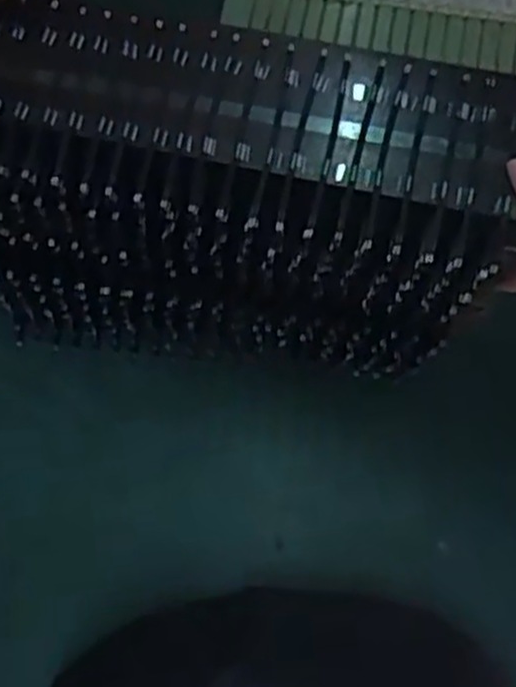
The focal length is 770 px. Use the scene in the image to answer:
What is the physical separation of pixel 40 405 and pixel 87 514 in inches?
2.87

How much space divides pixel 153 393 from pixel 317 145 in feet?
0.64

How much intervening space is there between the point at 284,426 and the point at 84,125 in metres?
0.21

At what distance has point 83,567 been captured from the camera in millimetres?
421

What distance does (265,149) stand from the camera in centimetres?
32.9

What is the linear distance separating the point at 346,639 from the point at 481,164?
23.1 cm

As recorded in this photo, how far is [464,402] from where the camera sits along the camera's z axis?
470 mm

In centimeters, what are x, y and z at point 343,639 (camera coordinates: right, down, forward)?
(4.3, 14.9, 37.8)

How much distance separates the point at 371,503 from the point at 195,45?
26.1 centimetres

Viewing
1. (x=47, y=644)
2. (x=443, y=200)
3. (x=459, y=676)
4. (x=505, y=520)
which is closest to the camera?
(x=443, y=200)

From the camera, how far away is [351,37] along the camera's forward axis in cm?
55.6

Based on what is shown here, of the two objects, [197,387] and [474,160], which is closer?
[474,160]

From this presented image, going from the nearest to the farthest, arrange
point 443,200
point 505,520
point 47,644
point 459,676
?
point 443,200 → point 459,676 → point 47,644 → point 505,520

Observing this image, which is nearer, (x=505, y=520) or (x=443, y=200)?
(x=443, y=200)

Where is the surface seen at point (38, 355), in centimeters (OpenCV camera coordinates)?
(-13.4, 0.9, 46.7)

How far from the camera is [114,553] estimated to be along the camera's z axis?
0.43 m

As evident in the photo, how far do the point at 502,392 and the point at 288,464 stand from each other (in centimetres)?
13.5

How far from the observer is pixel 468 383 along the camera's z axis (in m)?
0.47

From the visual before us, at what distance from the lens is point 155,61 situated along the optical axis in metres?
0.34

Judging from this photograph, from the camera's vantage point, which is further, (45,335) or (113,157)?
(45,335)

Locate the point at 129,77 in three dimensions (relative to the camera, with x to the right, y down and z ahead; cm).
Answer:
(-5.5, -11.2, 34.0)

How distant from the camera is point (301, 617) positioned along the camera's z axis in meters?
0.39

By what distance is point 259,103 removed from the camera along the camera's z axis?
1.105 feet
